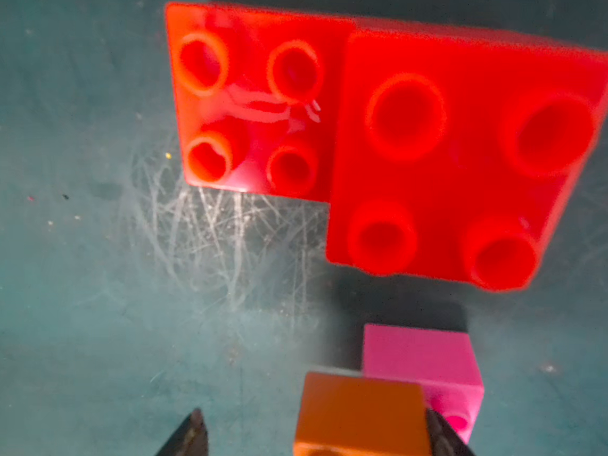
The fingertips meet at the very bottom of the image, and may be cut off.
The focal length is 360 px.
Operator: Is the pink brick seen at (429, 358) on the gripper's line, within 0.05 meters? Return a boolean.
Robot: true
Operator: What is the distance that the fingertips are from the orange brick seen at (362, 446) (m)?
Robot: 0.020
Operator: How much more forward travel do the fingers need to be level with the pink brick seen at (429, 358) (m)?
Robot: 0.012
